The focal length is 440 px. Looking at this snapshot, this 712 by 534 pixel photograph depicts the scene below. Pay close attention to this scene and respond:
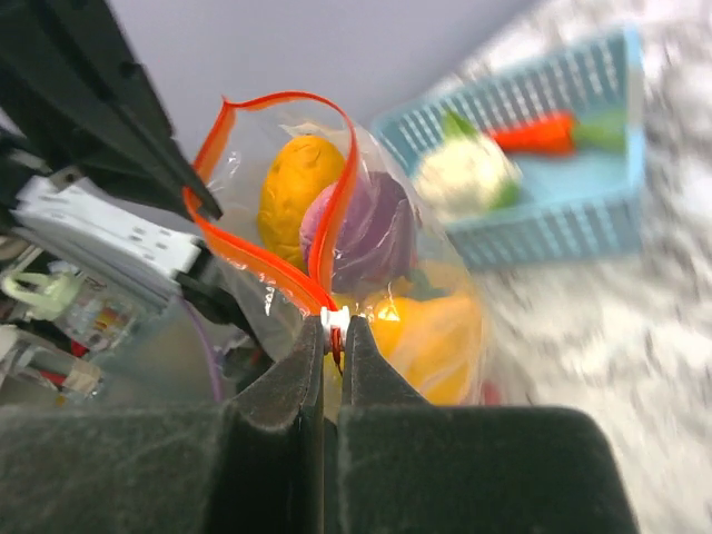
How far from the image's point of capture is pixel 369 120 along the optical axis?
76.4 centimetres

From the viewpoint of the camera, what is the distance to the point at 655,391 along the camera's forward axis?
29.7 centimetres

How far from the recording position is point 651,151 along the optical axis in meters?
0.40

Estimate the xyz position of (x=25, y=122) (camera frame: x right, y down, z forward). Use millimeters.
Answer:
(-165, -72, 213)

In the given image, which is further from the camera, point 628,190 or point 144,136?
point 628,190

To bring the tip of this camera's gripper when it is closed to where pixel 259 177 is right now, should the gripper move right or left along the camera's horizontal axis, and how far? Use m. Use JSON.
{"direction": "left", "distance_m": 0.058}

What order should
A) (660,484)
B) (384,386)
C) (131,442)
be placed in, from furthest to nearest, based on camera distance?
(660,484) → (384,386) → (131,442)

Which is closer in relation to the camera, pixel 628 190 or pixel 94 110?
pixel 94 110

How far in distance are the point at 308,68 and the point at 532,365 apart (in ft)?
1.85

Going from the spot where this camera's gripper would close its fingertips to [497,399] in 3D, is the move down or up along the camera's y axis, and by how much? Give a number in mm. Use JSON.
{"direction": "down", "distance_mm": 88}

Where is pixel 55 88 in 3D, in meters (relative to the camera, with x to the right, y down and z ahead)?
(-0.136, -0.081, 0.193)

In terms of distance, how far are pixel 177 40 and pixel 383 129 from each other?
0.33m

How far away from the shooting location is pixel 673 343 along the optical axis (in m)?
0.31

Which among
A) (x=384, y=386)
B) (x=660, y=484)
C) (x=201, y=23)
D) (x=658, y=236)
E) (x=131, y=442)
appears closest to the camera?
(x=131, y=442)

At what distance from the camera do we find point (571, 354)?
34.5 cm

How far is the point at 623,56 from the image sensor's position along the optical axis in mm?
408

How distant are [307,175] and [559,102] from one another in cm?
33.8

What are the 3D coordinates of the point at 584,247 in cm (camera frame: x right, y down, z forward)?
(18.9, -1.8, 36.4)

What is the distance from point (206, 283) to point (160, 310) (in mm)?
407

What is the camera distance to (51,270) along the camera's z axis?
2.598 feet

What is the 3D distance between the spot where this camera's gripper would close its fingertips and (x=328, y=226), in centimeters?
6.4

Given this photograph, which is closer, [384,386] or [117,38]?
[384,386]

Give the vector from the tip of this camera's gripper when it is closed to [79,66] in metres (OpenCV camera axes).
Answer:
(-0.124, -0.114, 0.052)

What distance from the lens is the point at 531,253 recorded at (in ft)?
1.28

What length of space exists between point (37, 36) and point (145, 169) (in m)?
0.07

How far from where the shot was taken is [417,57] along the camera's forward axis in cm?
72.2

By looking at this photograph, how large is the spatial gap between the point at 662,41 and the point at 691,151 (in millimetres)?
179
